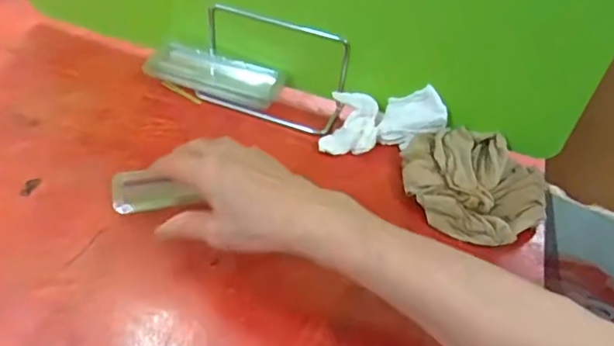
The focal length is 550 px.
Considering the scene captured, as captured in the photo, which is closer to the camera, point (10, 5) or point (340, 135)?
point (340, 135)

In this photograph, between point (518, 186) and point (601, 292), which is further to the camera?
point (601, 292)

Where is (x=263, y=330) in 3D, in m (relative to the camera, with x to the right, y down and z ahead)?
(-0.031, 0.114, 0.398)

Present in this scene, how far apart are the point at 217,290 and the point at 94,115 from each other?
0.24m

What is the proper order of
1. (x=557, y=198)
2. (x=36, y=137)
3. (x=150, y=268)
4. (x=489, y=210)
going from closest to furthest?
(x=150, y=268) → (x=489, y=210) → (x=36, y=137) → (x=557, y=198)

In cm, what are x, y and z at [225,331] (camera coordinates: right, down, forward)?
(-5.9, 11.5, 39.6)

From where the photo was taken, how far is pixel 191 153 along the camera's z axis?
0.41 meters

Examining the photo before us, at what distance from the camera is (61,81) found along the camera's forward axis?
1.885 ft

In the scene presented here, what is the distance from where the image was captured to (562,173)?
1.11 meters

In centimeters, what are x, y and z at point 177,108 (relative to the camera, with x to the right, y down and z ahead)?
(-13.3, -6.6, 56.5)

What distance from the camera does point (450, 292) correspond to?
32.6cm

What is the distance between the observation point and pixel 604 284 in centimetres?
65.5

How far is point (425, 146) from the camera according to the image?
0.51m

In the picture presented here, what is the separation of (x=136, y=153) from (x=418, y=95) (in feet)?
0.89

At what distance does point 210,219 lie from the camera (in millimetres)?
376

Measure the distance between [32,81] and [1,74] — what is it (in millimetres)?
35

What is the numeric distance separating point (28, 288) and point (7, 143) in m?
0.17

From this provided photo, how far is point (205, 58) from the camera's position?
58.4 cm

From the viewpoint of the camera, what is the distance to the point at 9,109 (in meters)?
0.54

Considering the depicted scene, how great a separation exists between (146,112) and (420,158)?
0.28 m

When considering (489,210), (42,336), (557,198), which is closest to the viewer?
(42,336)

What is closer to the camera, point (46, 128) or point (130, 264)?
point (130, 264)

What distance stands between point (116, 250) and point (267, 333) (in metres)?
0.14
